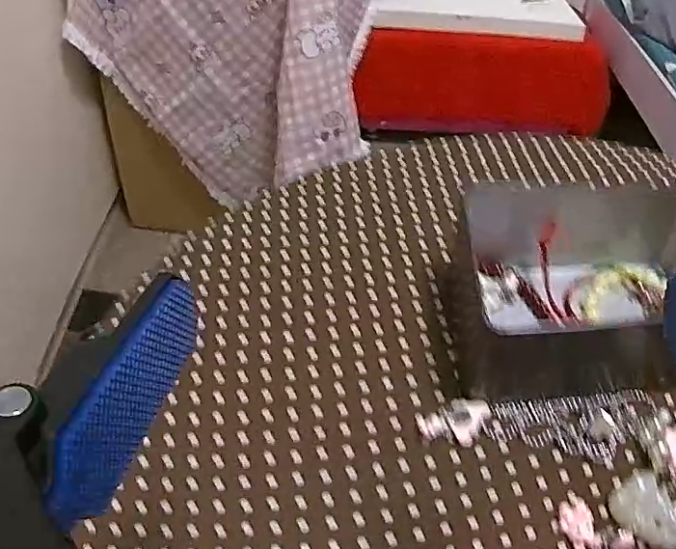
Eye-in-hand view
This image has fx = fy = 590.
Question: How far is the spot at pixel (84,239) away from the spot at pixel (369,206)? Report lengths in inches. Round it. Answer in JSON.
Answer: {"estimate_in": 38}

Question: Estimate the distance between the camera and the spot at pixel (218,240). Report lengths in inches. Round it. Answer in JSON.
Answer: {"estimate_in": 14}

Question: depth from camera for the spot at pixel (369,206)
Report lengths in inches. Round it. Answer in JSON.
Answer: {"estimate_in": 15}

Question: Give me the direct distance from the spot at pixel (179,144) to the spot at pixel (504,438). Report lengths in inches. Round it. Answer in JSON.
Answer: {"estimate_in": 39}

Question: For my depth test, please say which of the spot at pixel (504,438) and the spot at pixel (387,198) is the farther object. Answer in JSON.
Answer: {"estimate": "spot at pixel (387,198)"}

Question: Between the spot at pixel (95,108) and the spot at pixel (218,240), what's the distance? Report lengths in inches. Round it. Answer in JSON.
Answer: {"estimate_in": 37}

